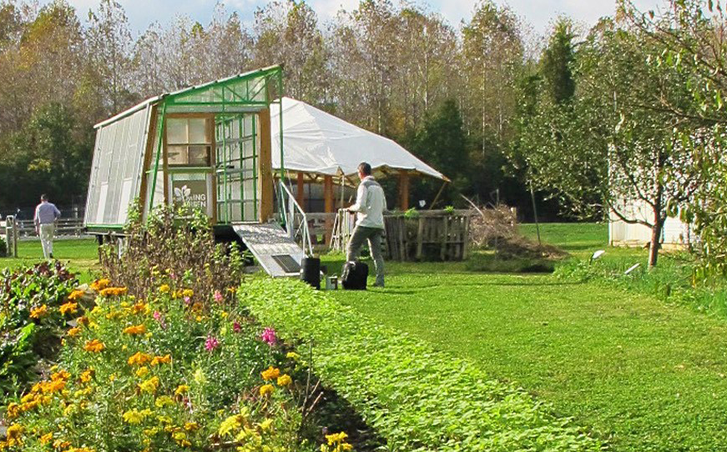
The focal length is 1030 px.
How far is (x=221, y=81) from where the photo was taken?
18469 millimetres

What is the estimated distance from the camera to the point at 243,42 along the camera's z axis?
2186 inches

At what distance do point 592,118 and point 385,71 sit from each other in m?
36.6

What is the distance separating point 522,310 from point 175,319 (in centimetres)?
499

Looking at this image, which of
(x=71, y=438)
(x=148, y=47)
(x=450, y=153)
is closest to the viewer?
(x=71, y=438)

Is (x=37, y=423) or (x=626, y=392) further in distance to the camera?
(x=626, y=392)

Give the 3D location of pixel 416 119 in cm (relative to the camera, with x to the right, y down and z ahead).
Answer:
(270, -538, 5231)

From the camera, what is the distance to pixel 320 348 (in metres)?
7.71

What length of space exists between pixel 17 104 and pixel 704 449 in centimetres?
5198

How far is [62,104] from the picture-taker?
49.3 metres

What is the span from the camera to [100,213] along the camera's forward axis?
22563 millimetres

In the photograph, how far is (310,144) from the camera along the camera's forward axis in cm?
2762

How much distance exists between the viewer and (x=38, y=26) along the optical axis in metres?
57.3

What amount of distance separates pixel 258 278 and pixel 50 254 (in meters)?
10.0

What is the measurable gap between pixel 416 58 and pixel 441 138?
10.0 m

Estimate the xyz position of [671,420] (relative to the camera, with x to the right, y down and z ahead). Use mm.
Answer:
(1742, 1103, 5849)

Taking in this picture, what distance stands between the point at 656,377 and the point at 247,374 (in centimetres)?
300

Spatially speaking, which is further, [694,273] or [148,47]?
[148,47]

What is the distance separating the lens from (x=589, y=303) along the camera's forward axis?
11.6m

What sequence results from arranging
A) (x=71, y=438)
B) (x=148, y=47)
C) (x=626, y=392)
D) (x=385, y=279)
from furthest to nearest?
(x=148, y=47) > (x=385, y=279) > (x=626, y=392) > (x=71, y=438)

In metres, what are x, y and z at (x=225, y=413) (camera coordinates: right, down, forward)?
(-0.64, 0.87, 4.80)

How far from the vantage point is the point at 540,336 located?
29.6 ft

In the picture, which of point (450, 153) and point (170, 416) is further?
point (450, 153)
